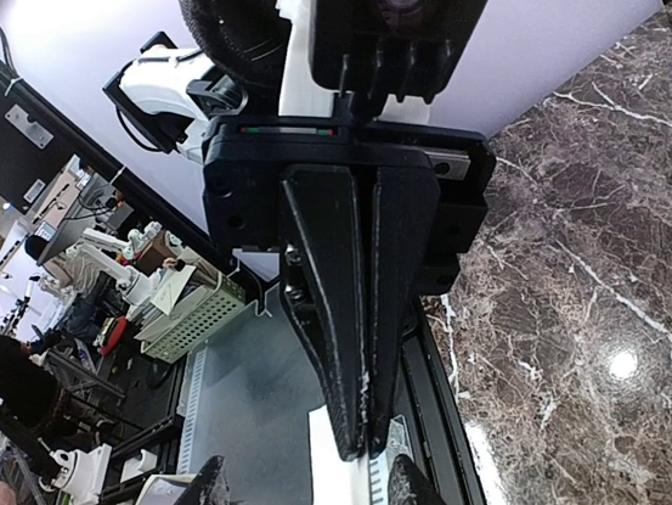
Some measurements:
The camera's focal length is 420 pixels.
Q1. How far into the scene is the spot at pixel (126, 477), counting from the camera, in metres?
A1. Roughly 0.709 m.

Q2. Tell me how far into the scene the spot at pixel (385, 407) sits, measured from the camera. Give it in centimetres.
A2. Roughly 9.8 cm.

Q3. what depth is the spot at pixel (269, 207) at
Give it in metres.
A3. Roughly 0.137 m.

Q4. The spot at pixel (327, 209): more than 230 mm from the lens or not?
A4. Nope.

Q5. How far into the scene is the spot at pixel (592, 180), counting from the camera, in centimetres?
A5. Roughly 43.7 cm.

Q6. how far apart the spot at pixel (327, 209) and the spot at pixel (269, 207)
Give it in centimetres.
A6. Roughly 3.2 cm.

